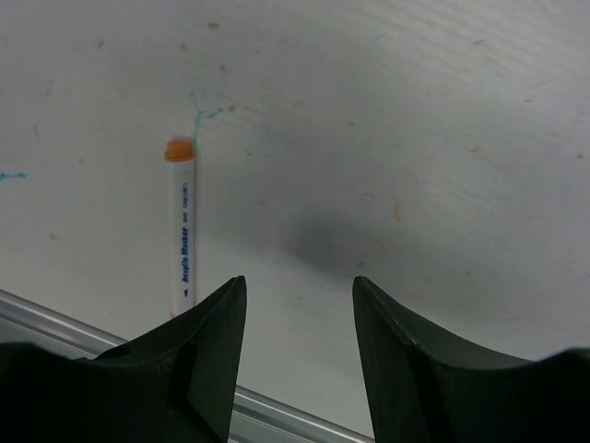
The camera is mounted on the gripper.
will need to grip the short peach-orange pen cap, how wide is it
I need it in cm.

1.3 cm

